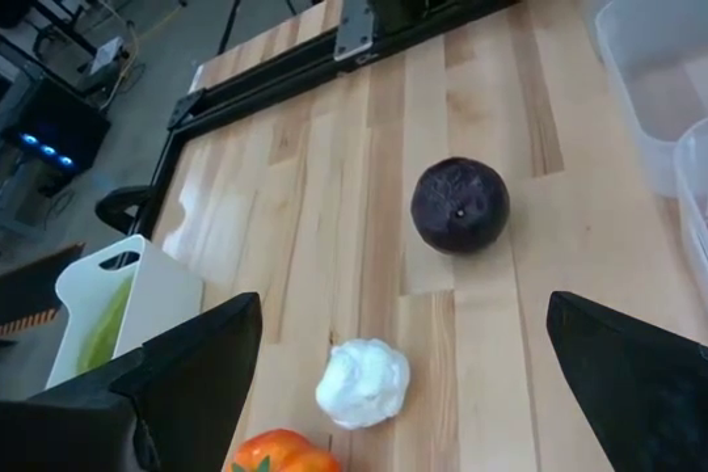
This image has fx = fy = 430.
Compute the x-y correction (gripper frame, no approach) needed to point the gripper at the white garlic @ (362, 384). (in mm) Left by 13 millimeters, down by 116 millimeters
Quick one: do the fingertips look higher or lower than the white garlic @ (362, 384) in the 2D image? Higher
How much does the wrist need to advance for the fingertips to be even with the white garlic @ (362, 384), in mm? 117 millimeters
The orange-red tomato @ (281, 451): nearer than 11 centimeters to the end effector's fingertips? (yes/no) No
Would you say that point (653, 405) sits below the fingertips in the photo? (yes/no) Yes
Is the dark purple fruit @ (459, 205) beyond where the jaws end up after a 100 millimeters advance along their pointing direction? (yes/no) Yes
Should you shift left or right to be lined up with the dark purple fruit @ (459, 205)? Right
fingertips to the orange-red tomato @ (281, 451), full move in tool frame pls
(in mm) Left by 61 millimeters, down by 149 millimeters, forward by 97 millimeters
